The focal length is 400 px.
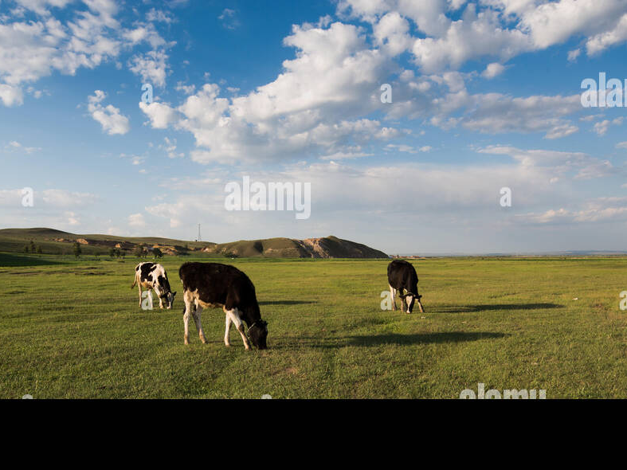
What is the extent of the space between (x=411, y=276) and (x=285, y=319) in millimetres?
7587

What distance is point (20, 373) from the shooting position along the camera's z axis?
901 centimetres

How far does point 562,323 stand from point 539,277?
32662mm

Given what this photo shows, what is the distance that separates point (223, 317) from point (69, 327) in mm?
6318

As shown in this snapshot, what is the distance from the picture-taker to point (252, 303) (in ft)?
41.2

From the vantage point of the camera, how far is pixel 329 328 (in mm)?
15869

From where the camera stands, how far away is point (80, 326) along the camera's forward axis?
15.3 metres

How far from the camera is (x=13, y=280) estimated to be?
39070mm

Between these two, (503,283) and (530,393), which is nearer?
(530,393)

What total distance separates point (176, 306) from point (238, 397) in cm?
1569

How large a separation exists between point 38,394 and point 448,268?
6955 centimetres

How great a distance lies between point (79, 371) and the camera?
30.6ft

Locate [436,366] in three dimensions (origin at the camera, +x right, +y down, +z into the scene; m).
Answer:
(3.13, 3.40, 10.86)

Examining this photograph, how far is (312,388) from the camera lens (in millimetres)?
8662

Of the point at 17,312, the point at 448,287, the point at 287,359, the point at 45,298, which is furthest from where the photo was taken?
the point at 448,287

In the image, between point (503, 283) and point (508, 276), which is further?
point (508, 276)

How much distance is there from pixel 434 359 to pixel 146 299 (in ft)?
53.9

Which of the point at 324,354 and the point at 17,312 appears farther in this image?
the point at 17,312

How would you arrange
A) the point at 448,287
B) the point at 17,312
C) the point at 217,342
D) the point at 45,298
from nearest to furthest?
the point at 217,342 → the point at 17,312 → the point at 45,298 → the point at 448,287

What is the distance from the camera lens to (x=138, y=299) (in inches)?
971

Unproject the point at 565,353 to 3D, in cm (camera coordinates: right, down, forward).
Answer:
(717, 342, 1255)

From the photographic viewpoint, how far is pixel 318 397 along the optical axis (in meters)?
8.12

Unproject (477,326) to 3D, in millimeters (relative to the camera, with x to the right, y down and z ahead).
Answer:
(6474, 3669, 17037)
